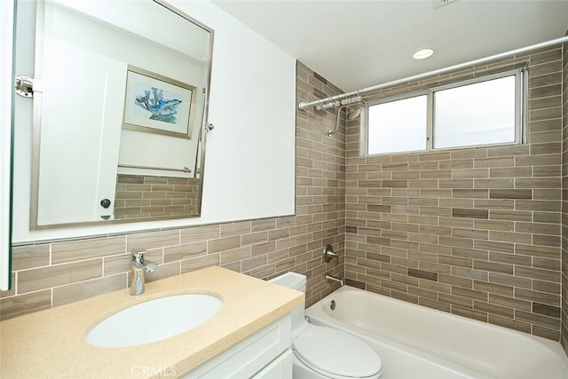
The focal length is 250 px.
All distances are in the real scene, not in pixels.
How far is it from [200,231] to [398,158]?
1887mm

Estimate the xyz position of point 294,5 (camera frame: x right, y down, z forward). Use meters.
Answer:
(0.06, -1.04, 1.44)

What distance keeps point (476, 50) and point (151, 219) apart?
242 cm

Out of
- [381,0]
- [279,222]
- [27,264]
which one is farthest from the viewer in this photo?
[279,222]

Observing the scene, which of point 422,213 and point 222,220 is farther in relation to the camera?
point 422,213

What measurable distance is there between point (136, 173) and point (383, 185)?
209 cm

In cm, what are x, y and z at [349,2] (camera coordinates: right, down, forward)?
(36, -103, 140)

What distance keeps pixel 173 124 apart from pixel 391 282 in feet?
7.46

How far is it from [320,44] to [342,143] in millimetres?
1046

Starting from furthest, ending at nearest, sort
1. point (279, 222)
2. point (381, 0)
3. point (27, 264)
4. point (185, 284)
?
point (279, 222) > point (381, 0) > point (185, 284) > point (27, 264)

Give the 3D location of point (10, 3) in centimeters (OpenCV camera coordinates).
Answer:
(-59, -40, 55)

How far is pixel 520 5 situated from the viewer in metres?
1.40

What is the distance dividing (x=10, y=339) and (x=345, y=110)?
2.72m

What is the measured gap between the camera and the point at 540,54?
1786mm

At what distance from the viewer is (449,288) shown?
2.12 m

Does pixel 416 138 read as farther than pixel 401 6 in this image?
Yes

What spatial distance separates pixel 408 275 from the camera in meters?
2.31

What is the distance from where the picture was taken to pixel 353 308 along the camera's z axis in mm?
2445

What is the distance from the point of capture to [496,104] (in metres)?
2.02

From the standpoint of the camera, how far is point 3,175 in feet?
1.73

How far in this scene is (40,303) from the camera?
885mm

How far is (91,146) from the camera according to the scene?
3.32 feet

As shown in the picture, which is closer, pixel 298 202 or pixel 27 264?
pixel 27 264
